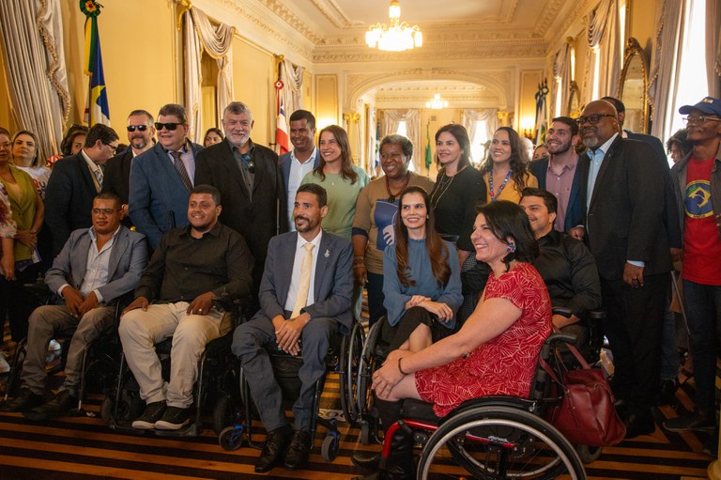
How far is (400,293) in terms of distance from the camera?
8.74 ft

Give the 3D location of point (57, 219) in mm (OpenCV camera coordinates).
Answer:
(-2092, -143, 3516)

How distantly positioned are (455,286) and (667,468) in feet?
4.25

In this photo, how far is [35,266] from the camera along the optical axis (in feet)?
12.5

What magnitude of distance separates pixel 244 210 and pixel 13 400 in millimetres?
1661

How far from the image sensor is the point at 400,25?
27.6 feet

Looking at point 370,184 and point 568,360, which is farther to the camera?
point 370,184

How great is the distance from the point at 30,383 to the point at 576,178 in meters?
3.35

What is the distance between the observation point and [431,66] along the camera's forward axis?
38.1 ft

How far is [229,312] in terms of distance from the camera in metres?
2.92

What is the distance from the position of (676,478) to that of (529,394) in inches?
42.6

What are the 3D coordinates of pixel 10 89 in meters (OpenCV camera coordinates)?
(-2.97, -1.27, 4.32)

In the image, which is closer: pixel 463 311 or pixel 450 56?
pixel 463 311

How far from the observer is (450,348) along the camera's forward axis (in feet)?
6.15

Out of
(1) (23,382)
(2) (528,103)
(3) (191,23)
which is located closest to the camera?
(1) (23,382)

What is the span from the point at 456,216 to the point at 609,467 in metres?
1.49

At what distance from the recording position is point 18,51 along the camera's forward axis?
170 inches

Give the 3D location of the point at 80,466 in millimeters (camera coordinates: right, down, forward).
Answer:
(-1318, 1064, 2393)

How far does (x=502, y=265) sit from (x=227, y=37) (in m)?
7.09

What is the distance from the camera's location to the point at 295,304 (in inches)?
111

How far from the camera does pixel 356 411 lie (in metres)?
2.51

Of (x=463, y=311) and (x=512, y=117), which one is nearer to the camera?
(x=463, y=311)

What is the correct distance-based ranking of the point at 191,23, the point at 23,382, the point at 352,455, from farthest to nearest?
the point at 191,23 > the point at 23,382 > the point at 352,455
